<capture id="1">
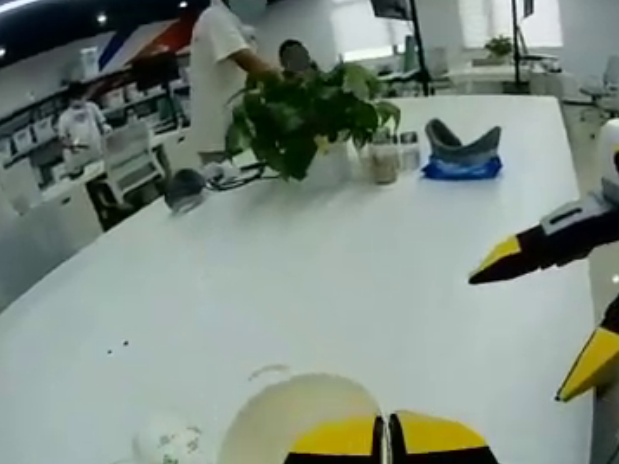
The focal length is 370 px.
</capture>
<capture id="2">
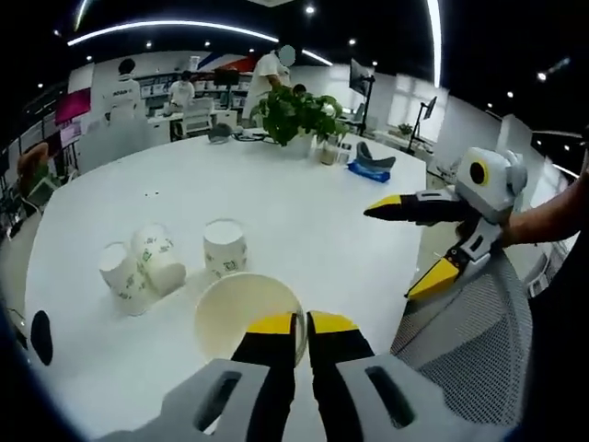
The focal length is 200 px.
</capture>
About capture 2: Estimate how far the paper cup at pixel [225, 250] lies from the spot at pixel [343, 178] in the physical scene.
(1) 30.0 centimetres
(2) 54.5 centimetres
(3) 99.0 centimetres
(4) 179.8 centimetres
(2) 54.5 centimetres

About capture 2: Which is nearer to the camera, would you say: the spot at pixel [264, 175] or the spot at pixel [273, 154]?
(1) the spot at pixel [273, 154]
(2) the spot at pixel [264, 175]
(2) the spot at pixel [264, 175]

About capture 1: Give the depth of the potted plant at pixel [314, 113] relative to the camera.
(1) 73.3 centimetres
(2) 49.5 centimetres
(1) 73.3 centimetres

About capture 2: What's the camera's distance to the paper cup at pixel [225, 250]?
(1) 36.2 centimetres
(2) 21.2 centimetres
(2) 21.2 centimetres

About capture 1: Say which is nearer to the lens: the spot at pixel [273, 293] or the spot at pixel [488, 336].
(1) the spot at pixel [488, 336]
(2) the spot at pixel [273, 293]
(1) the spot at pixel [488, 336]

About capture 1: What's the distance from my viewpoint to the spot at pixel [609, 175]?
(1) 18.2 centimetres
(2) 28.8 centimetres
(1) 18.2 centimetres

